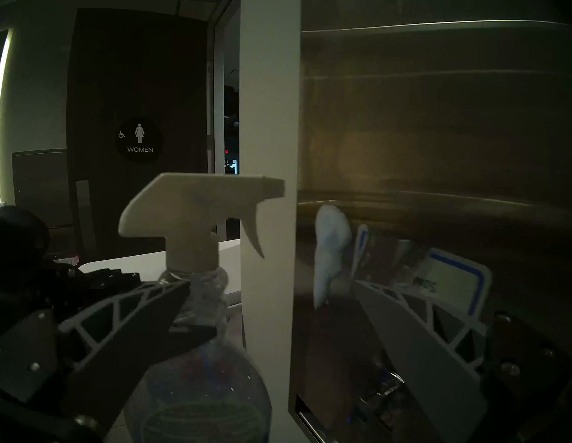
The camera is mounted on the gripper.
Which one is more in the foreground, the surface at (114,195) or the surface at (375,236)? The surface at (375,236).
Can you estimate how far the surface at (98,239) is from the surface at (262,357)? 59.5 inches.
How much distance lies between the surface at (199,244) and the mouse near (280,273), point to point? Mouse not visible.
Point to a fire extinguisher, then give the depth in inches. Not in this picture.
